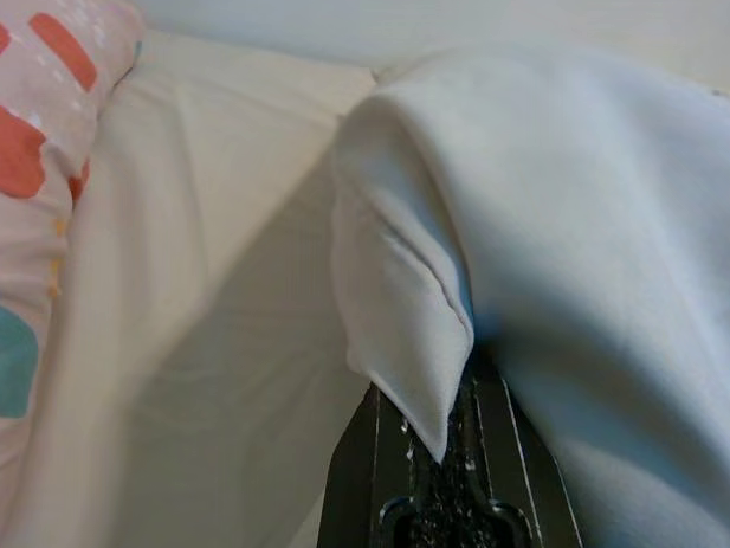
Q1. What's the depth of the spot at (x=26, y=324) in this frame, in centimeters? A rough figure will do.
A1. About 23 centimeters.

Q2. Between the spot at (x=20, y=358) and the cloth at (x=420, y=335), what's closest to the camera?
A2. That would be the cloth at (x=420, y=335).

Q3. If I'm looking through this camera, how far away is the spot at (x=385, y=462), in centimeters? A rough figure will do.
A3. Roughly 7 centimeters.

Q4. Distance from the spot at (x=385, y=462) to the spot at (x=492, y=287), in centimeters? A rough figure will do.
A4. ~3 centimeters

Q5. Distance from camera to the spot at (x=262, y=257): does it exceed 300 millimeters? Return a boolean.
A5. True

